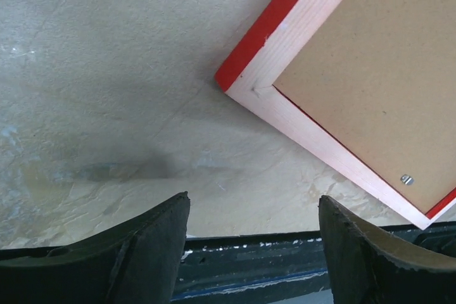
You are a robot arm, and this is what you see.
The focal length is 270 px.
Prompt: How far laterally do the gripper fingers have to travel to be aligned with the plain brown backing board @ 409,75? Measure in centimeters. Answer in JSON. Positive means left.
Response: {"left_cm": -10.3}

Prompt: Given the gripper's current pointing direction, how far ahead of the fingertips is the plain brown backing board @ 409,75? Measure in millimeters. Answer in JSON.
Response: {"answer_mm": 79}

